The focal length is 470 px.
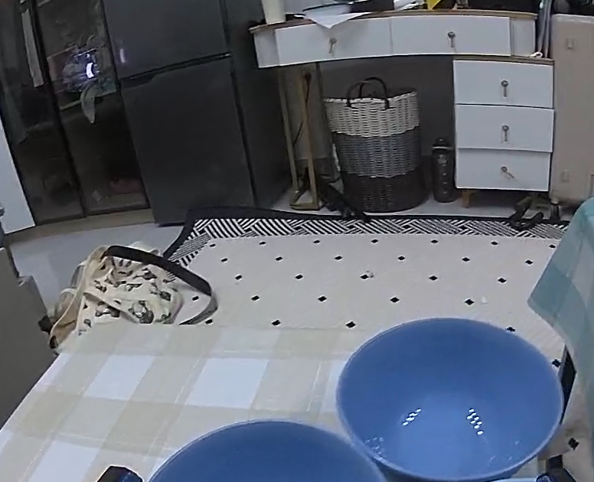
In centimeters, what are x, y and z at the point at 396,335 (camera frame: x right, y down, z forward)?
(8.4, 7.9, 38.2)

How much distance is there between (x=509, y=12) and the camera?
1301 mm

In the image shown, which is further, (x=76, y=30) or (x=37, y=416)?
(x=76, y=30)

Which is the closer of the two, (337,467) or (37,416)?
(337,467)

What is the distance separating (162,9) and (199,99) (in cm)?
39.0

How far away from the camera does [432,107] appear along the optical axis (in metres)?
1.724

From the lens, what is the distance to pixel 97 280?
4.174 feet

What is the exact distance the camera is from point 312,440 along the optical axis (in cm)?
29.9

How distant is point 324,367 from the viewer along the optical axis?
48.5 centimetres

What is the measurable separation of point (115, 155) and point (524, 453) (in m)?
2.054

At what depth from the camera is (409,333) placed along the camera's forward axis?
38.5 centimetres

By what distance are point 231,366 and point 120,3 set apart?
1628 mm

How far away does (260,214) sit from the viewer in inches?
70.96

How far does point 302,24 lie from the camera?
149.3cm

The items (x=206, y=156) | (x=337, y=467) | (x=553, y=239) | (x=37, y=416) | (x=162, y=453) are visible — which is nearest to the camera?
(x=337, y=467)

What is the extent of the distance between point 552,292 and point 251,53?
4.759 ft

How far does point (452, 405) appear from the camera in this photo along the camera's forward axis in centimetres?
36.5

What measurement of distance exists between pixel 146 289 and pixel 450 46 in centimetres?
120.7

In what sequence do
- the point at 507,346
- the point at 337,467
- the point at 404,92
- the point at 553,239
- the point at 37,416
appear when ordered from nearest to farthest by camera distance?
the point at 337,467 → the point at 507,346 → the point at 37,416 → the point at 553,239 → the point at 404,92

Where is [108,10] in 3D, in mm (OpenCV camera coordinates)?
(-742, -942, 1583)

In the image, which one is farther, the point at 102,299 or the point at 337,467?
the point at 102,299

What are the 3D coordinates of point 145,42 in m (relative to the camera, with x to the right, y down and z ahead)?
(-0.578, -0.778, 1.611)

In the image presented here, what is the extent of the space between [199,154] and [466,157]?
991 mm
